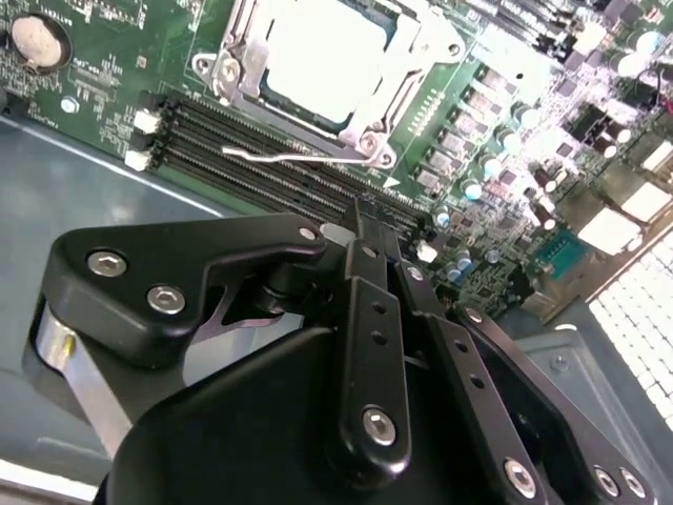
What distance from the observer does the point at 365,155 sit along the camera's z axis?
0.662 ft

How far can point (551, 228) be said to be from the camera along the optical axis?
0.223m

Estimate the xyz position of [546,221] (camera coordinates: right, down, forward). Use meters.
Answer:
(0.106, -0.014, 0.207)

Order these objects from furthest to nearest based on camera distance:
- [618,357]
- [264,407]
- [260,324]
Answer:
[618,357] → [260,324] → [264,407]

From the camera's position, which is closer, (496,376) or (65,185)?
(496,376)

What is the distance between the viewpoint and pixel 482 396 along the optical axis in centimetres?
7.9

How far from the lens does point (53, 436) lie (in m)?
0.104

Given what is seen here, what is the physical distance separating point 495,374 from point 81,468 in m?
0.103

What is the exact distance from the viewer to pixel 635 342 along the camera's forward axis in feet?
0.566

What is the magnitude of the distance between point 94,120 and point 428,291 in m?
0.181

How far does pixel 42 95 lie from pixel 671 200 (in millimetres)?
289

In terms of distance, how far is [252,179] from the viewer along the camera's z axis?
212mm

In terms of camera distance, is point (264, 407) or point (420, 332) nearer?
point (264, 407)

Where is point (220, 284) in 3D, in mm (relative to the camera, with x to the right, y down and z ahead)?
(-25, 7, 91)

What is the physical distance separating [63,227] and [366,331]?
0.471 feet

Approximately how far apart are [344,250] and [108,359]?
7.0cm

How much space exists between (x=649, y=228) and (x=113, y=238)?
0.213 m

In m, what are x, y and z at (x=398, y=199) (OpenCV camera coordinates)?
(0.033, -0.026, 0.217)

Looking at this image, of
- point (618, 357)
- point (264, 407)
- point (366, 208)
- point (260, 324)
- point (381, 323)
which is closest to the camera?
point (264, 407)

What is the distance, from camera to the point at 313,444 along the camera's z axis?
2.49 inches

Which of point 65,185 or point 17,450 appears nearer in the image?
point 17,450

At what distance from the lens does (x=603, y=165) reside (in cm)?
20.0

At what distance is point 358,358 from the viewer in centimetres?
7.4
